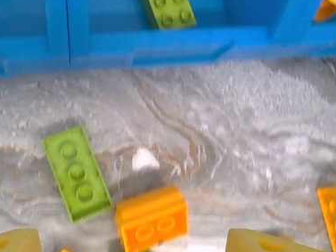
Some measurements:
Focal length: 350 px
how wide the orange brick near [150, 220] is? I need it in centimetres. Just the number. 4.9
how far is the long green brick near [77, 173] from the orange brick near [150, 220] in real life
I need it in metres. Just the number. 0.062
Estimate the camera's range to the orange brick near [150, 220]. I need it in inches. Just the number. 9.2
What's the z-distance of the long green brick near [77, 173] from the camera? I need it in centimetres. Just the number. 25.3
